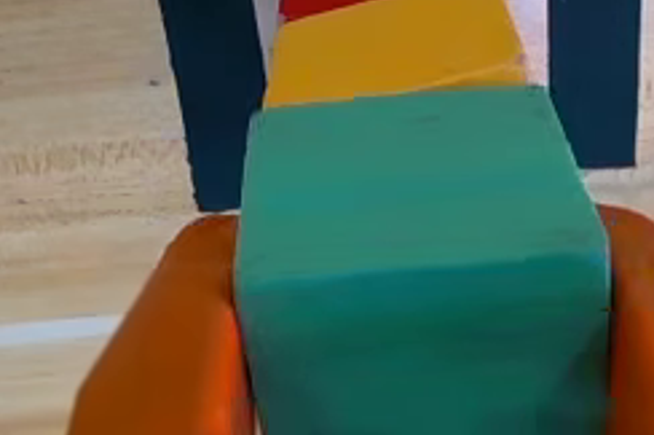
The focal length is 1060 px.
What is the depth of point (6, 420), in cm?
28.0
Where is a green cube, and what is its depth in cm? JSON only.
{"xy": [422, 261], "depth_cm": 11.1}
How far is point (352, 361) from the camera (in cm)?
11.6
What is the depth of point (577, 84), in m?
0.233
